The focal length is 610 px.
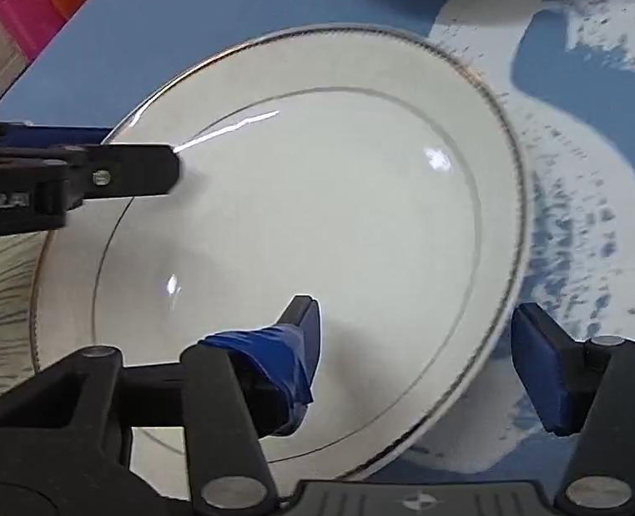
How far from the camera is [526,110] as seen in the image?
0.691 ft

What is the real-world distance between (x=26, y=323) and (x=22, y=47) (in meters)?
0.51

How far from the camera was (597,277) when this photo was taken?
0.561ft

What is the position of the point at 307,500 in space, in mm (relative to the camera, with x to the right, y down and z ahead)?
(-2, 25, 61)

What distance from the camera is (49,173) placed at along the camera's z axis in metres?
0.17

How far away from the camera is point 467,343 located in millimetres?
140

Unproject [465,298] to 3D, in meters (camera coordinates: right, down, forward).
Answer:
(0.036, 0.010, 0.149)

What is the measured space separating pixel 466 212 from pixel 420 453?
66 mm

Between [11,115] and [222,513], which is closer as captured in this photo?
[222,513]

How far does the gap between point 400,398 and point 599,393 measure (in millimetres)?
73

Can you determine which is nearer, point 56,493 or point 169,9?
point 56,493

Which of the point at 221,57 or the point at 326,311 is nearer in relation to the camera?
the point at 326,311

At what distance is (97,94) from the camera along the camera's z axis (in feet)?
1.08

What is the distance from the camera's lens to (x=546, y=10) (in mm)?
232

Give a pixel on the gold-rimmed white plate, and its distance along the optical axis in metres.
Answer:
(289,217), 0.187 metres

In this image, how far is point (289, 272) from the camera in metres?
0.18

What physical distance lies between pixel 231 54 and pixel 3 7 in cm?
52.9

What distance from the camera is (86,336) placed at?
0.18 m
